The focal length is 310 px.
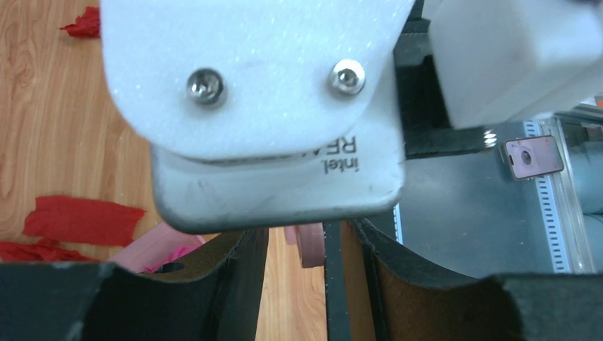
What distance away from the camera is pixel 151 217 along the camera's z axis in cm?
36.0

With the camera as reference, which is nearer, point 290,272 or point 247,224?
point 247,224

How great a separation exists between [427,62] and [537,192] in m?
0.715

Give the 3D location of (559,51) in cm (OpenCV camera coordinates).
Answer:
(3.0, -1.5, 3.6)

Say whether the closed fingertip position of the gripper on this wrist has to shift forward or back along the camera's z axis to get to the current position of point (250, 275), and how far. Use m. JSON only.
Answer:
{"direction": "back", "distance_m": 0.054}

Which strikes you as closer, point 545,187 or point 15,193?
point 15,193

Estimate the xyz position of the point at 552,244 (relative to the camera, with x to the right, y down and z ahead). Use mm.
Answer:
(475, 136, 587)

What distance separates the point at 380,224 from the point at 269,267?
17.6 cm

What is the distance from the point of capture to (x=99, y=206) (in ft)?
1.122

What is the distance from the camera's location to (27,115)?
33.9 centimetres

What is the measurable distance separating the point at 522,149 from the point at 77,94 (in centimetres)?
73.8

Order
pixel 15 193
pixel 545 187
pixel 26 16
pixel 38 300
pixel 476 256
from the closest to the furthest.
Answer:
1. pixel 38 300
2. pixel 15 193
3. pixel 26 16
4. pixel 476 256
5. pixel 545 187

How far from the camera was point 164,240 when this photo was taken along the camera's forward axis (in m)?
0.359

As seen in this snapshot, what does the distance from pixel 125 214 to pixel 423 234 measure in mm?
419

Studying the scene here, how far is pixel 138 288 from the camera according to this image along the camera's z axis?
0.038 meters

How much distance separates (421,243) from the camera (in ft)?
1.580

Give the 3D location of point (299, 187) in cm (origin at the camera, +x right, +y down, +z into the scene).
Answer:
(-0.1, 0.2, 4.5)

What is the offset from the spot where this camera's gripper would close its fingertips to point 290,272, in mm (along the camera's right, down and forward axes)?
(-20, 113, 254)

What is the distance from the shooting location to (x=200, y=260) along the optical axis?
80 millimetres

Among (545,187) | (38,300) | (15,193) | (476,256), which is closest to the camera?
(38,300)

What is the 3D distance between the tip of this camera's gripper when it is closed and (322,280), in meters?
0.296

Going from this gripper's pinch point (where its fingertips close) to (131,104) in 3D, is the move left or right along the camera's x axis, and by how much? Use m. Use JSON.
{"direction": "left", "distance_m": 0.023}

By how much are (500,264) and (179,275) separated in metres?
0.611

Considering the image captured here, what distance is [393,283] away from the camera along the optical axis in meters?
0.061

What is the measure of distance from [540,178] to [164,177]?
0.759m

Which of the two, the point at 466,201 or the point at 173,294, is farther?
the point at 466,201

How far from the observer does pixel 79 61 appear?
370 millimetres
